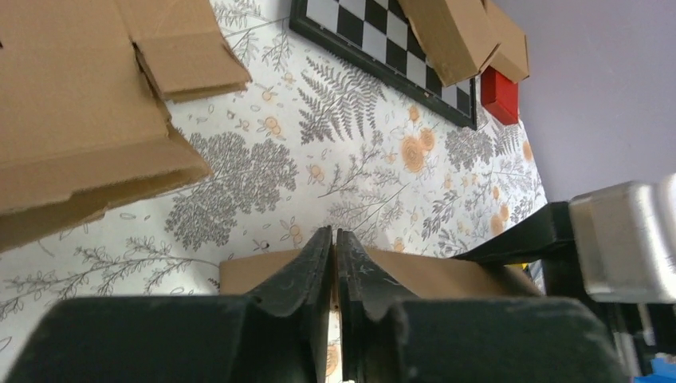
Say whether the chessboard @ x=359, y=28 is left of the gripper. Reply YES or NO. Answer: NO
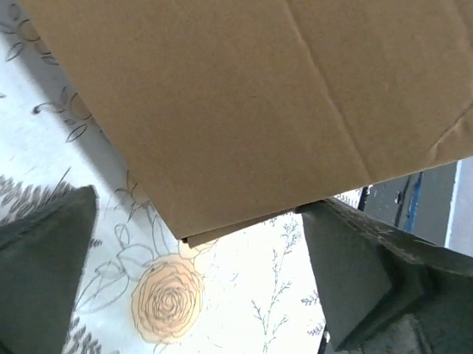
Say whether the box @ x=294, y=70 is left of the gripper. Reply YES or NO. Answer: NO
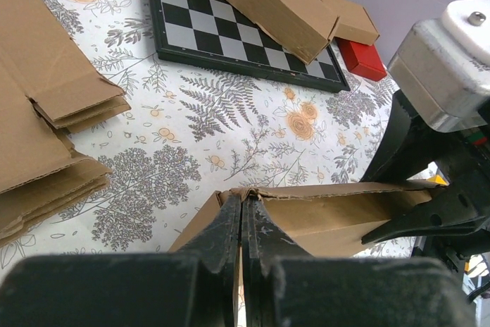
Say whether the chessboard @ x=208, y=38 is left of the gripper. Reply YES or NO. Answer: YES
